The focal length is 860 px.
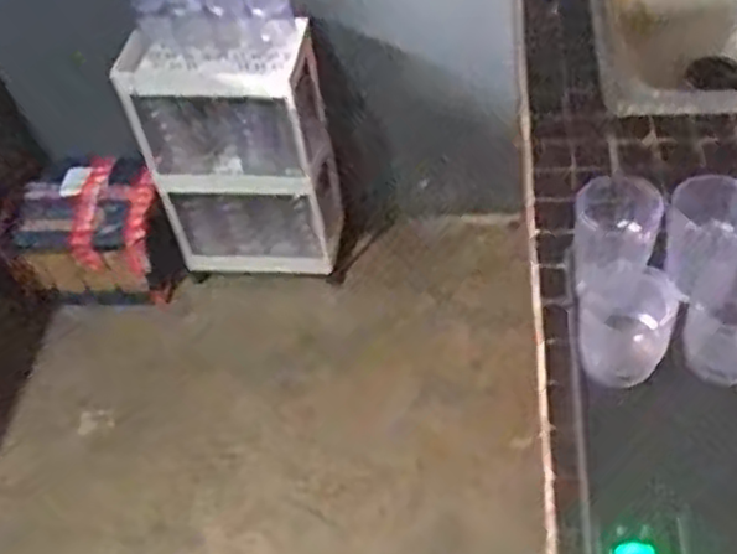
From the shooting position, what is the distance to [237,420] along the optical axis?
1923 mm

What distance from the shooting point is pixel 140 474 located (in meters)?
1.87

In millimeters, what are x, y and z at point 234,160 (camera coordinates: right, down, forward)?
(-304, -265, 2034)

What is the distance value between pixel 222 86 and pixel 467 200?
654mm

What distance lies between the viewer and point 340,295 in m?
2.13

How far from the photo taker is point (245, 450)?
183.7 cm

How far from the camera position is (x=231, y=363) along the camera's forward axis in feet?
6.77

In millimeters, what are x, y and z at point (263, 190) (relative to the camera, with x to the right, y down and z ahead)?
(-243, -201, 2060)

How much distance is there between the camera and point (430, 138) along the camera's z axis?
6.816 ft

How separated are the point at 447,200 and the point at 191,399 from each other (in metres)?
0.78

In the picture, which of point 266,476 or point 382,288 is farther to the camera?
point 382,288

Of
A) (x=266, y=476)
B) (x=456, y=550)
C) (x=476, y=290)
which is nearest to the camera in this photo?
(x=456, y=550)

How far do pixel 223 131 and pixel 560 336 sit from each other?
1.29m

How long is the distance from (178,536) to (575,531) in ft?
3.96

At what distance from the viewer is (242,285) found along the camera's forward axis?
217.5 cm

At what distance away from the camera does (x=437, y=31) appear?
1.93 metres

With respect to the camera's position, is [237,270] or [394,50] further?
[237,270]

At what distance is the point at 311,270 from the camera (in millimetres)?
2148

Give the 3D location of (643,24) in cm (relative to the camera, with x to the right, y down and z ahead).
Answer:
(41.4, -38.0, 127.9)

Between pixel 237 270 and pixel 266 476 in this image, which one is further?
pixel 237 270

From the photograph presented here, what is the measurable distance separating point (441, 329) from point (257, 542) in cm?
64.5

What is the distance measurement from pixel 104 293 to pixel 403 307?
0.72 m

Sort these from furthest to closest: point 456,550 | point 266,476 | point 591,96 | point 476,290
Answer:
point 476,290 > point 266,476 > point 456,550 > point 591,96
